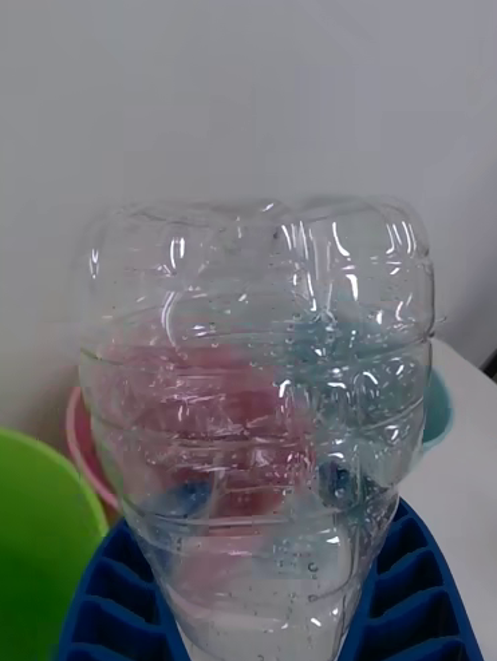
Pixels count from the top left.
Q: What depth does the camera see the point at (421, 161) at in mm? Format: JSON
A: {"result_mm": 559}
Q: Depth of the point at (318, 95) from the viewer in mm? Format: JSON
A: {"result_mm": 407}
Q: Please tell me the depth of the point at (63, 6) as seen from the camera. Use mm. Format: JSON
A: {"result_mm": 262}
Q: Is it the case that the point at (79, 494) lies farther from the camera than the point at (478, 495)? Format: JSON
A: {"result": false}
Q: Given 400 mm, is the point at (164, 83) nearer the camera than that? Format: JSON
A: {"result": true}
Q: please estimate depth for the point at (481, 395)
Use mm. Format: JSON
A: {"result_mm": 864}
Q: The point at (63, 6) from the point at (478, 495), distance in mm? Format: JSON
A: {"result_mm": 692}
